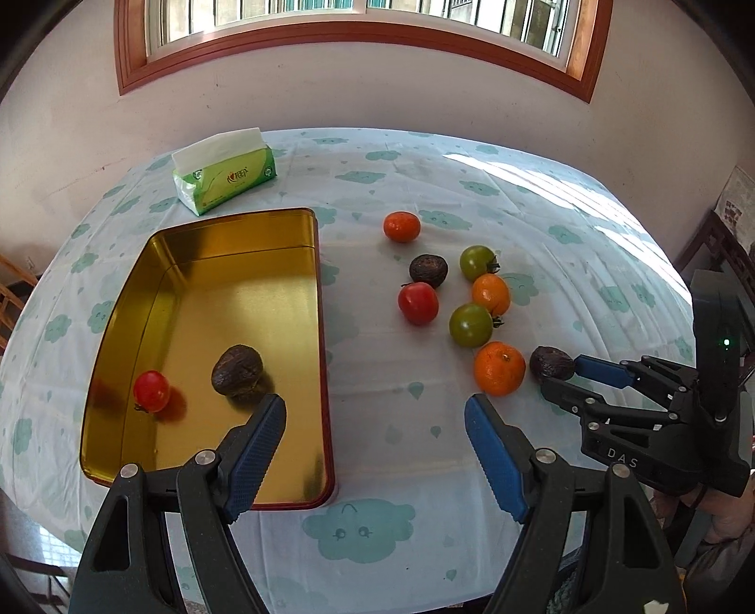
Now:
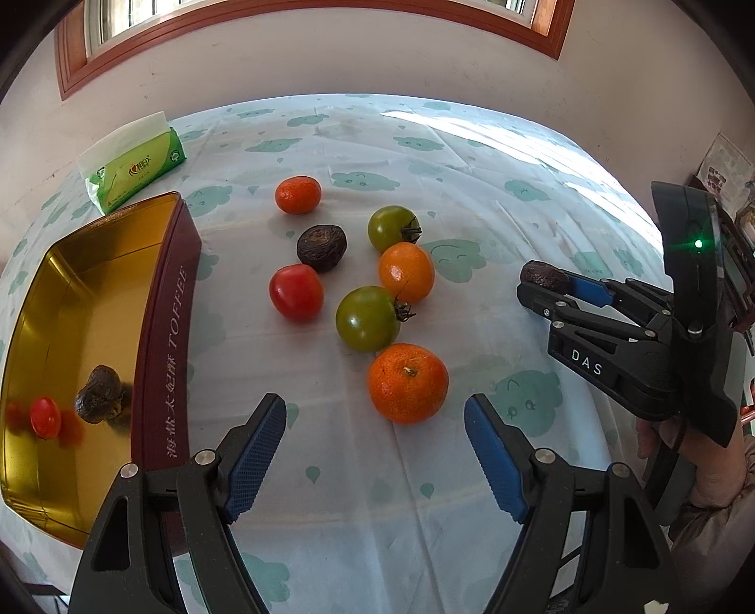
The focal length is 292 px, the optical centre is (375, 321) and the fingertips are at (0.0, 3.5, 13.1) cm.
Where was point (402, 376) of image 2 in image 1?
[501, 360]
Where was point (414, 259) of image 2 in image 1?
[498, 286]
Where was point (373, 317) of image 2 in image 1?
[478, 323]
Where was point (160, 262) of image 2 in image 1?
[316, 266]
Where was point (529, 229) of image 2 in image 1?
[568, 267]
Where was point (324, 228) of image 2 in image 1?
[432, 257]
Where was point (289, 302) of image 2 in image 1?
[416, 309]
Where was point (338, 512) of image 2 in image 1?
[454, 459]
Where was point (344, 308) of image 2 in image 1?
[457, 316]
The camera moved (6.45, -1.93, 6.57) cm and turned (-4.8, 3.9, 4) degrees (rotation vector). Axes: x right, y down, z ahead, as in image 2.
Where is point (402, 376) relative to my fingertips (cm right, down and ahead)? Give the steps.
Same point in image 1: (501, 360)
Lens distortion: too large to triangulate
Depth by eye ≈ 13.1 cm
Right of the camera = (x - centre x) · depth / focal length = (402 - 375) · 13.1 / 292 = 1.2 cm
Down from the camera = (y - centre y) · depth / focal length = (376 - 321) · 13.1 / 292 = 2.5 cm
Offset = (right, down, depth) - fingertips = (1.2, 2.5, 13.1) - (0.0, 3.5, 13.1) = (1.2, -1.0, 0.0) cm
Is that point where the fingertips would close? yes
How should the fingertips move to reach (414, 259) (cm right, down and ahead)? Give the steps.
Same point in image 1: (498, 286)
Lens distortion: too large to triangulate
Depth by eye ≈ 17.3 cm
Right of the camera = (x - centre x) · depth / focal length = (414 - 375) · 17.3 / 292 = 2.3 cm
Down from the camera = (y - centre y) · depth / focal length = (259 - 321) · 17.3 / 292 = -3.7 cm
Offset = (right, down, depth) - fingertips = (2.3, -3.7, 17.3) - (0.0, 3.5, 13.1) = (2.3, -7.2, 4.2) cm
Is that point where the fingertips would close? no
